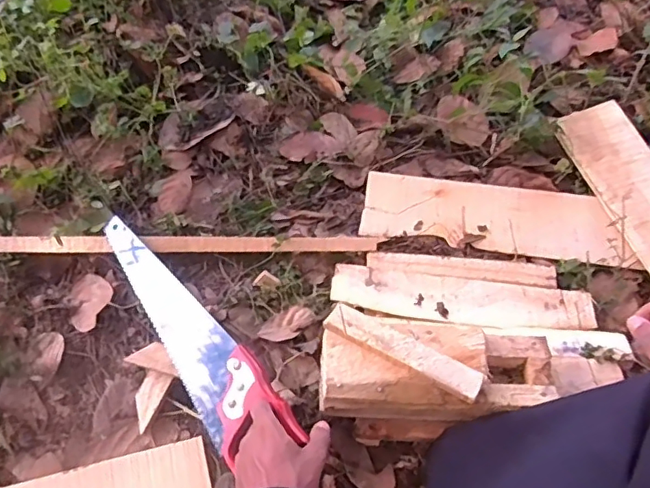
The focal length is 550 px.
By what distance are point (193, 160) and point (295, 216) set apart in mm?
191

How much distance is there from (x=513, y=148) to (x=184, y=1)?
65.5 centimetres

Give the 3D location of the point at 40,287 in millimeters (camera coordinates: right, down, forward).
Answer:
(-385, 59, 744)

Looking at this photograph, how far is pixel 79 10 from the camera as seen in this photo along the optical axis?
0.875 meters

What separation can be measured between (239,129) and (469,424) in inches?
22.28

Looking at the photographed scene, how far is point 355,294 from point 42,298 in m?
0.418

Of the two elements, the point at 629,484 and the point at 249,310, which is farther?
the point at 249,310

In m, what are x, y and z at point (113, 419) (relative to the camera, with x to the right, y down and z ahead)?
(-0.257, 0.214, 0.669)

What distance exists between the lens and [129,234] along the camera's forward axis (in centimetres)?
73.6

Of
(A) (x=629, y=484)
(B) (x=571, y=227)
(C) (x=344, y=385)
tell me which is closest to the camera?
(A) (x=629, y=484)

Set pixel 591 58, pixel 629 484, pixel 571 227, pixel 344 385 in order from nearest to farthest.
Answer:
pixel 629 484 → pixel 344 385 → pixel 571 227 → pixel 591 58

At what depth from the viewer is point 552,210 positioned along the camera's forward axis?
823 millimetres

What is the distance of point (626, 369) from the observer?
26.93 inches

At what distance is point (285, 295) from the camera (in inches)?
29.11

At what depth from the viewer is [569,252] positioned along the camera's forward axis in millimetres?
794

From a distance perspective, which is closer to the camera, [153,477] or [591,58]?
[153,477]

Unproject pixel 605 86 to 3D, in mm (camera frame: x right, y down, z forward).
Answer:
(478, -270, 941)

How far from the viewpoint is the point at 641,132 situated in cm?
87.5

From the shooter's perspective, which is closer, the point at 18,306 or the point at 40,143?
the point at 18,306

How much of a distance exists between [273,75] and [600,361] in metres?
0.658

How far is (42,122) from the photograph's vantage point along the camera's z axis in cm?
87.3

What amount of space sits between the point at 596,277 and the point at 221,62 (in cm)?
68.5

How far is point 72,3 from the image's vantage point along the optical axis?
86.5 centimetres
